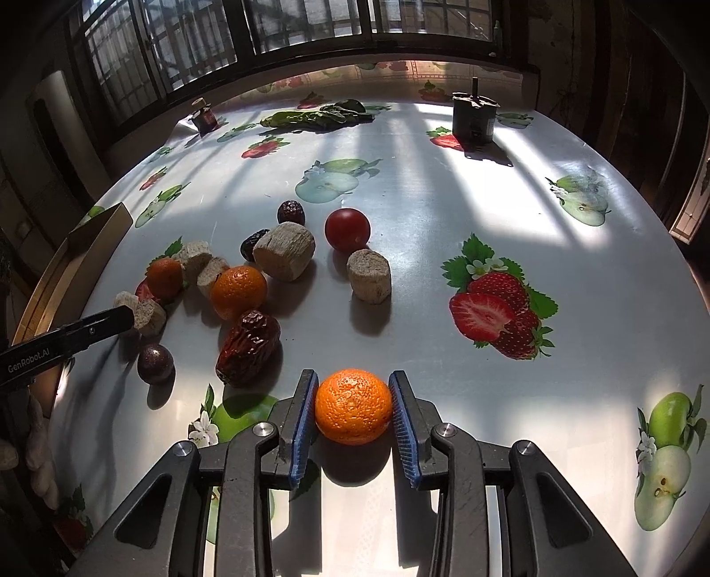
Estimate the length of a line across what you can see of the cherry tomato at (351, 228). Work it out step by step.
True size ≈ 2.9 cm
Endpoints: (326, 238), (369, 222)
Size in the image = √((369 - 326)² + (238 - 222)²) = 46 px
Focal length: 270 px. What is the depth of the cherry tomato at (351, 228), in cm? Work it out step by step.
Distance from the camera = focal length · true size / size in the image = 270 · 2.9 / 46 = 17.0 cm
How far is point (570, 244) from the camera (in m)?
0.165
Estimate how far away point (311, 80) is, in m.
0.468
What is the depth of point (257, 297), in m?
0.148
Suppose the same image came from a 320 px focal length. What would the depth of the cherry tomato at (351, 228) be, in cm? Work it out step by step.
Distance from the camera = focal length · true size / size in the image = 320 · 2.9 / 46 = 20.2 cm
